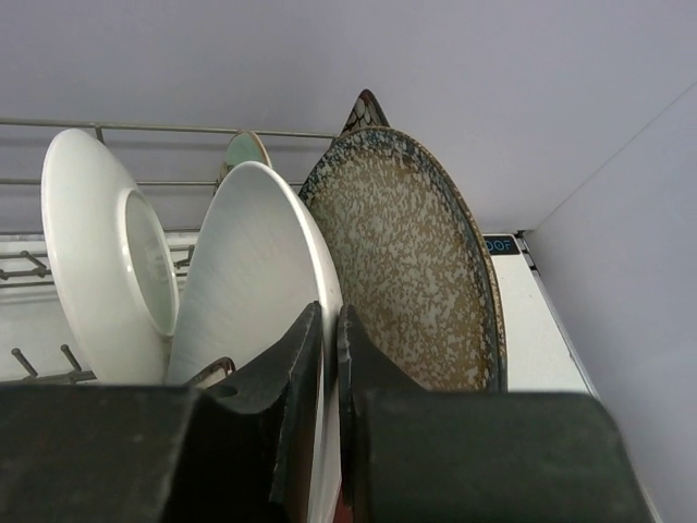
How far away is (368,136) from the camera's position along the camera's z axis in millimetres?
261

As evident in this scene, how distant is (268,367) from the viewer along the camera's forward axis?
8.9cm

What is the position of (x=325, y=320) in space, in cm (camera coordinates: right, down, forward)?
(-0.7, 1.6, 13.1)

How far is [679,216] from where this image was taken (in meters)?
0.480

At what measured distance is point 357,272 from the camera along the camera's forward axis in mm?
294

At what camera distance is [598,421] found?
34 millimetres

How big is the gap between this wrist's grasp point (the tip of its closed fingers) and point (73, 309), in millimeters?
150

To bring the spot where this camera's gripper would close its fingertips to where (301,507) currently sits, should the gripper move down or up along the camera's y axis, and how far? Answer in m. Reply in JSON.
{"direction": "down", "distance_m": 0.028}

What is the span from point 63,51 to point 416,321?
0.295 meters

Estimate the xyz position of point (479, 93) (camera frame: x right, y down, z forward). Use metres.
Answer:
(0.127, -0.169, 0.411)

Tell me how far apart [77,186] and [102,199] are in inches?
0.72

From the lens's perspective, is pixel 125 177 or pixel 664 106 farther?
pixel 664 106

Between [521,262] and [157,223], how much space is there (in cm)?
49.8

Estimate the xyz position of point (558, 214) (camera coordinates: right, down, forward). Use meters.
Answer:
(0.310, -0.079, 0.629)

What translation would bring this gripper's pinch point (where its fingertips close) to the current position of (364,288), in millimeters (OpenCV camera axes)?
(17, -3, 136)

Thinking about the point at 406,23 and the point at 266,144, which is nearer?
the point at 406,23

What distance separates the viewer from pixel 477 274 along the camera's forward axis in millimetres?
186

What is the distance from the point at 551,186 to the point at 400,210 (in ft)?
1.365

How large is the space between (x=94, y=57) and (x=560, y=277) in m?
0.618

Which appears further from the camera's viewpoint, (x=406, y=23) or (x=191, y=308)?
(x=406, y=23)

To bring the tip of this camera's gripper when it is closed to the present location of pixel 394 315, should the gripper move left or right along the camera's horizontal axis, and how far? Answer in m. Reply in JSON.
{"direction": "right", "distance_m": 0.034}

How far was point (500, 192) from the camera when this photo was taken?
0.564 meters

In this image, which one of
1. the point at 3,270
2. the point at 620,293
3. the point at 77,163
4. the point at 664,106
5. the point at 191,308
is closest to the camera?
the point at 77,163

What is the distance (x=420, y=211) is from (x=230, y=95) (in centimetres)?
21.2

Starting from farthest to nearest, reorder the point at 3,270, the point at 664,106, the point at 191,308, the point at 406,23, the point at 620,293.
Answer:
the point at 620,293
the point at 664,106
the point at 3,270
the point at 406,23
the point at 191,308

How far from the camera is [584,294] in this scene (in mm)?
595

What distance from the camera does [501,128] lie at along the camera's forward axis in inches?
18.13
